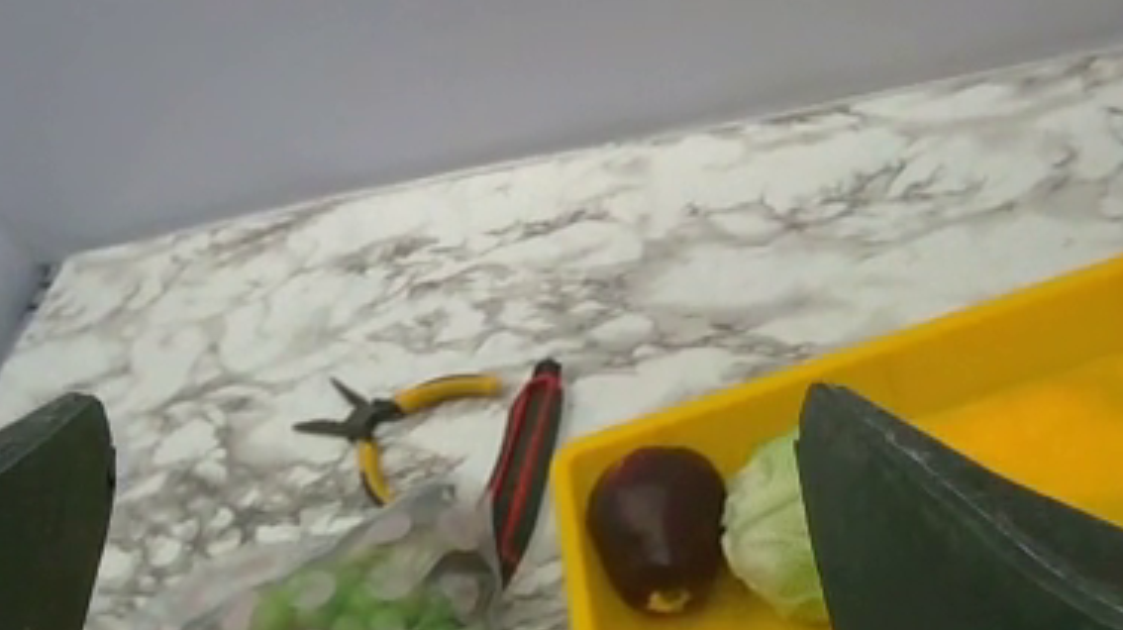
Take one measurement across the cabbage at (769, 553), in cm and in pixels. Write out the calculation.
Actual span ~ 7.4 cm
Edges: (751, 456), (781, 614)
Span in the image = sqrt((781 - 751)**2 + (614 - 456)**2) = 161 px
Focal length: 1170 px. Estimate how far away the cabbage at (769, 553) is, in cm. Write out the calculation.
Depth = focal length * actual span / span in the image = 1170 * 7.4 / 161 = 53.8 cm
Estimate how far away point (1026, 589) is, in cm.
8.4
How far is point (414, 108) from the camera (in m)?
0.95
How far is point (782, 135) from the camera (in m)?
0.85
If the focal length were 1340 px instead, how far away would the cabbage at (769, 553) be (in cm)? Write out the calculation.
Depth = focal length * actual span / span in the image = 1340 * 7.4 / 161 = 61.6 cm
